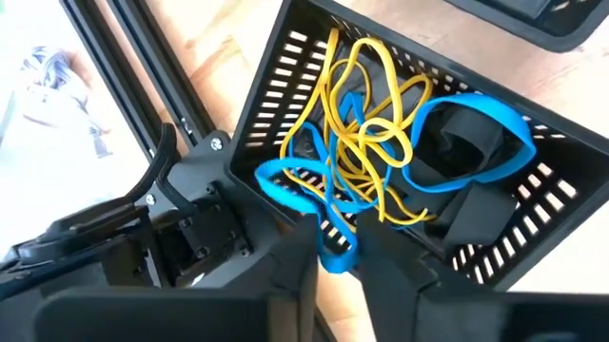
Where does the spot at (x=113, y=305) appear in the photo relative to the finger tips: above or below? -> below
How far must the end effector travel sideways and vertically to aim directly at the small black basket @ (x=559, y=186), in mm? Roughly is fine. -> 98 millimetres to the right; 6 millimetres up
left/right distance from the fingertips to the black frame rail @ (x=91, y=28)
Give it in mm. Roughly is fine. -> 206 millimetres to the left
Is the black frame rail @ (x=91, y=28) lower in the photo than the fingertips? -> no
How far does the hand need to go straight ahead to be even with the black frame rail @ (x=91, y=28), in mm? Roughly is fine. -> approx. 207 millimetres
